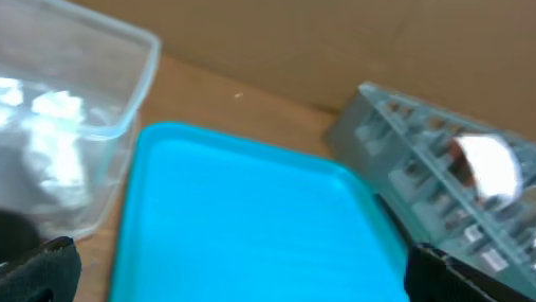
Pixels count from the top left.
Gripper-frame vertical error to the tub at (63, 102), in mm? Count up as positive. -21
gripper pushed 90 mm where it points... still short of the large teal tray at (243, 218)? Yep.
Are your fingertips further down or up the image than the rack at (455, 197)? Down.
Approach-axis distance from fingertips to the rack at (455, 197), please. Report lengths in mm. 219
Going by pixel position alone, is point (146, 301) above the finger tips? Nope.
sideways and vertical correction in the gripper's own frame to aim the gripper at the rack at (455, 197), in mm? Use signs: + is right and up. 219, -143
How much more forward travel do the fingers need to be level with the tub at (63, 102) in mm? 175
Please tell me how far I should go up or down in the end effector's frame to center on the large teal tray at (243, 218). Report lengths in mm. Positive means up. -154
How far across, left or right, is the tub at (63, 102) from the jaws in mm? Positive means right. -138
